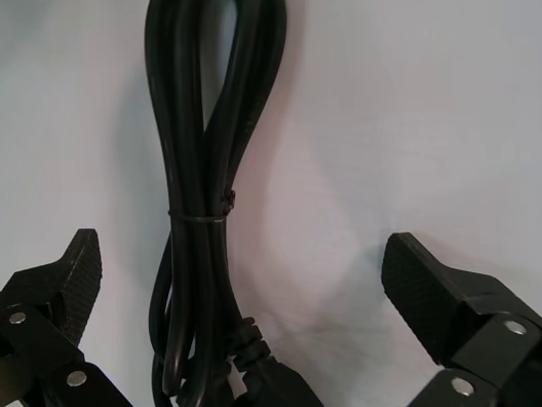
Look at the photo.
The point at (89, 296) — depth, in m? Approximately 0.139 m.
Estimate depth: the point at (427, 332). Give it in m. 0.135 m.
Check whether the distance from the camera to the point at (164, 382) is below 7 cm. No
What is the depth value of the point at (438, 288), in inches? Roughly 5.0 in from the viewpoint.
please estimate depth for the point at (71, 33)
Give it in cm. That's 20.1 cm.
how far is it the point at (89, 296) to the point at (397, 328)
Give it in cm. roughly 11.5 cm
